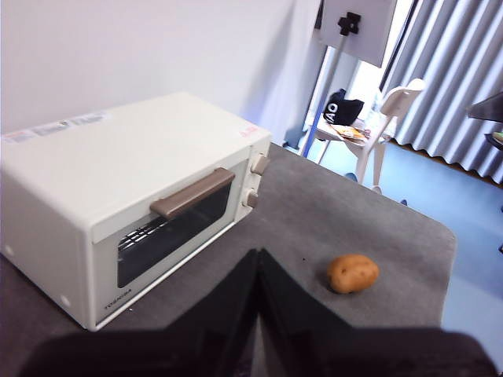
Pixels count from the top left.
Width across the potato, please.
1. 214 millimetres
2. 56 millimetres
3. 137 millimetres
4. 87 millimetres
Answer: 4.
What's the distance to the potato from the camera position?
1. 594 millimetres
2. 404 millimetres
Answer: 1.
